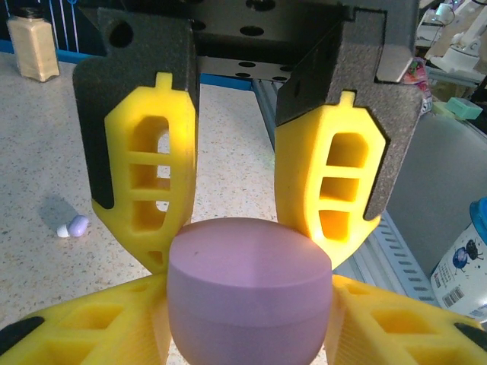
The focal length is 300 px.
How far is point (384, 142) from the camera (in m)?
0.077
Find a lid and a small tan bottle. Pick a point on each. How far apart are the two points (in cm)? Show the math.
Lid: pixel (240, 271), depth ≈ 6.2 cm
Small tan bottle: pixel (31, 32), depth ≈ 41.4 cm
Offset across the image ≈ 37.7 cm
Depth offset = 41.4 - 6.2 = 35.2 cm
Total distance = √(offset across the image² + depth offset²) = √(37.7² + 35.2²) = 51.6 cm
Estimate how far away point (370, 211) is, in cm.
8.6
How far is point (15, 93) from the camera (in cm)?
42.8
